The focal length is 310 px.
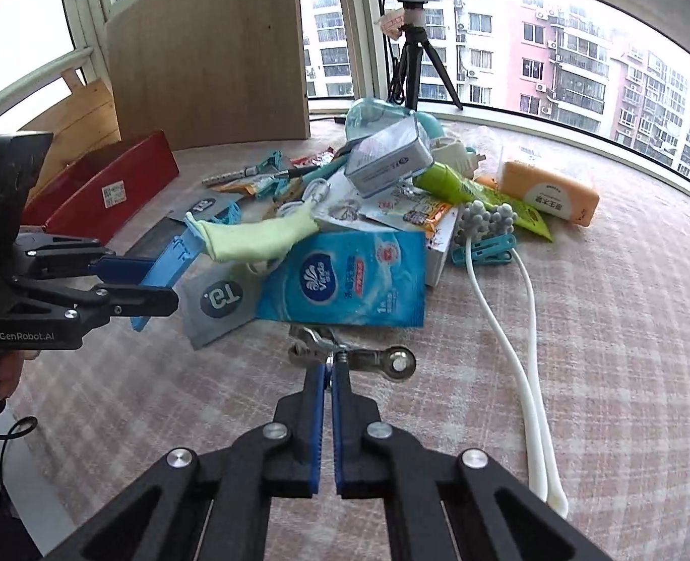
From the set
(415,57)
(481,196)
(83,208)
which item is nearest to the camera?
(481,196)

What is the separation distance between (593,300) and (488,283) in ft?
0.34

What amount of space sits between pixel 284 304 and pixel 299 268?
0.093 ft

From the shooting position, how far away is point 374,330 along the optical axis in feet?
0.68

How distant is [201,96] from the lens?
18.22 inches

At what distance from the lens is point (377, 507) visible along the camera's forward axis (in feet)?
0.43

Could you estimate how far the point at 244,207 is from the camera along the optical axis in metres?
0.33

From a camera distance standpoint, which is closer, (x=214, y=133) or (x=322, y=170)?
(x=322, y=170)

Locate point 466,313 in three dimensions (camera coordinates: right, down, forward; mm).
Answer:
(87, 23, 209)

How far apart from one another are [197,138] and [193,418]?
0.55 metres

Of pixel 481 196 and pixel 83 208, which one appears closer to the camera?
pixel 481 196

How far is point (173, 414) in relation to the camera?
17.5cm

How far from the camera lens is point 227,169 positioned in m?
0.43

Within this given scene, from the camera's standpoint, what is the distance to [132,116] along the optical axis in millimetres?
534

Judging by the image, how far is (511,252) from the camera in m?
0.23

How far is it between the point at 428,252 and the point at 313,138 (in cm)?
34.7

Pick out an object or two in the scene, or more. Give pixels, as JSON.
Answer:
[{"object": "shiny metal clip", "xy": [352, 354]}]

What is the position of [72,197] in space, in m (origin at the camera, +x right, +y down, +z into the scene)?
(-0.344, -0.109, 0.269)
